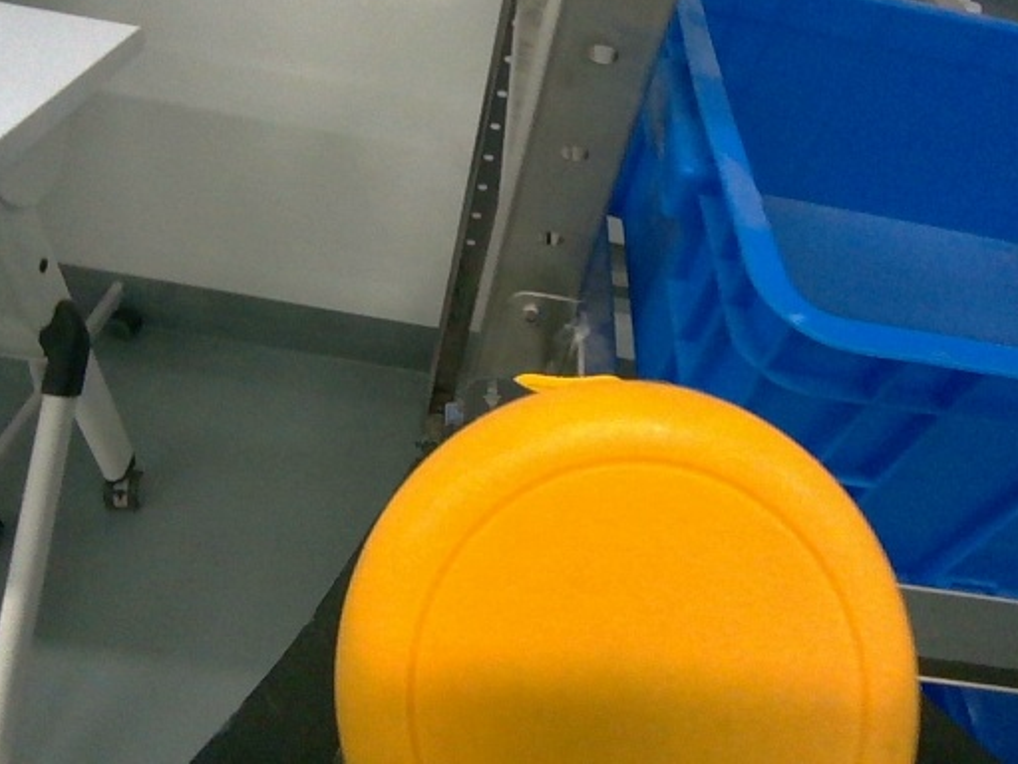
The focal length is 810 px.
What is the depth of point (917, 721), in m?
0.062
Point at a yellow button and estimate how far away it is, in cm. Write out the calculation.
Position in the image: (619, 573)
Opposite edges: (356, 573), (891, 573)
Size in pixels = 891 - 356 = 535 px
Physical size: about 4.3 cm
Depth = focal length * physical size / size in pixels = 810 * 4.3 / 535 = 6.5 cm
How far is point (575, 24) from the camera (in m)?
0.340
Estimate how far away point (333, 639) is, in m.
0.069
